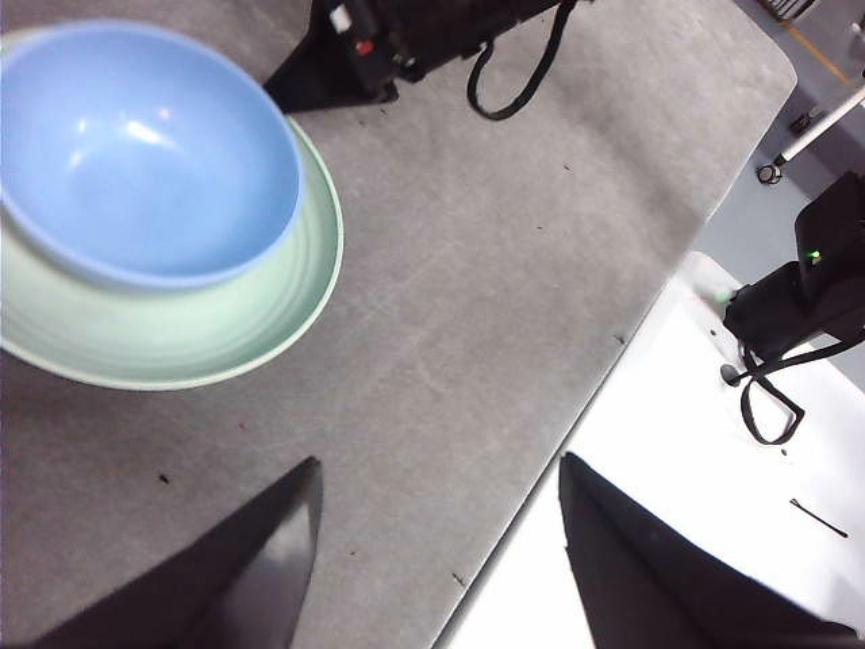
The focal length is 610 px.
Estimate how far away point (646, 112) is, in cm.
62.3
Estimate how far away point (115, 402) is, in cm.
29.8
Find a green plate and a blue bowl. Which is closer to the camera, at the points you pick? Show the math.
Green plate: pixel (85, 331), depth ≈ 27.3 cm
Blue bowl: pixel (152, 172), depth ≈ 31.2 cm
Compare the depths: 27.3 < 31.2
Closer to the camera: green plate
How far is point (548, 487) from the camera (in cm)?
37.8
